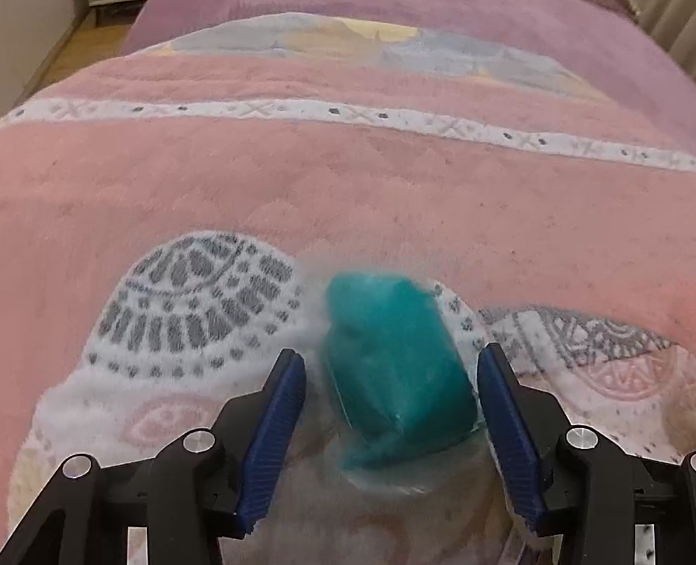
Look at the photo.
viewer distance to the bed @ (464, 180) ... 18.0 centimeters.
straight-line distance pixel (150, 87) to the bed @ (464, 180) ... 15.5 centimeters.
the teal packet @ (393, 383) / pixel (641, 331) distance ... 12.8 centimeters.
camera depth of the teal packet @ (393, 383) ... 10.7 centimeters.
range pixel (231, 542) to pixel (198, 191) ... 11.9 centimeters.
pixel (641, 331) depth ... 15.9 centimeters.
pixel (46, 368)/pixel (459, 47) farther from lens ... Pixel (459, 47).
